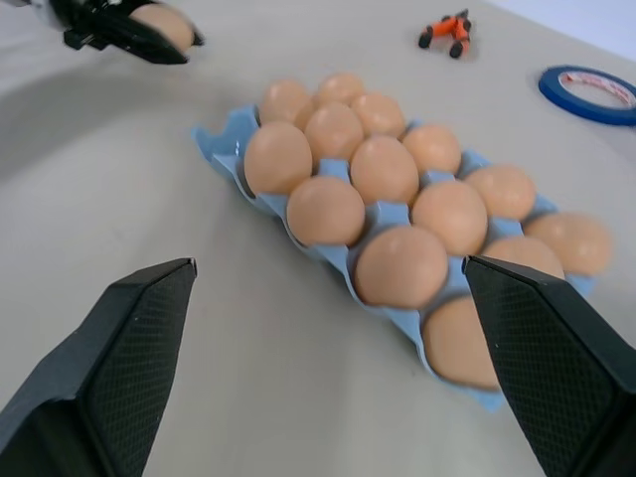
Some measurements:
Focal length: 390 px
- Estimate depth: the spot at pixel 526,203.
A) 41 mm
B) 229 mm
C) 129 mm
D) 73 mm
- B
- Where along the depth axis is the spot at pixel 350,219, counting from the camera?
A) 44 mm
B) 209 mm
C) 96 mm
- B
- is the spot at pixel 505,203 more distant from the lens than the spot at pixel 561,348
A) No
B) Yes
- B
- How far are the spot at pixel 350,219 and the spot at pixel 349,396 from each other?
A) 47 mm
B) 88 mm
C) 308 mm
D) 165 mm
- B
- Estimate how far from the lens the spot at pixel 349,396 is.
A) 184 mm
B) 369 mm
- A
